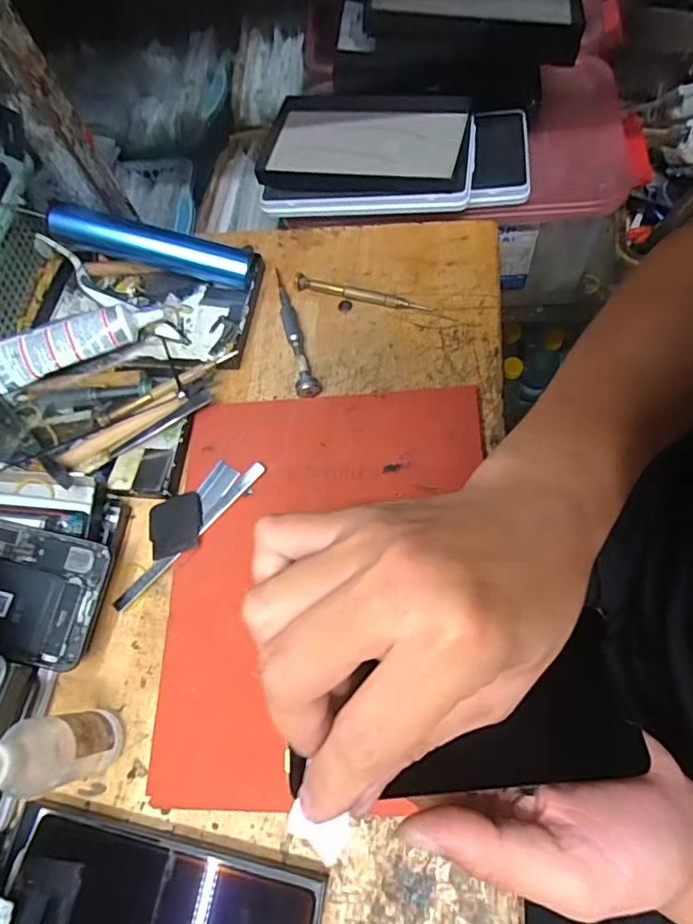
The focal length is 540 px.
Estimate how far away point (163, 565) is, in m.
0.358
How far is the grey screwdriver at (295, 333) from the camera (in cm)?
42.0
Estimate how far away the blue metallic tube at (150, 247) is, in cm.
42.9
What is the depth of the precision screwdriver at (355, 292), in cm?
42.6
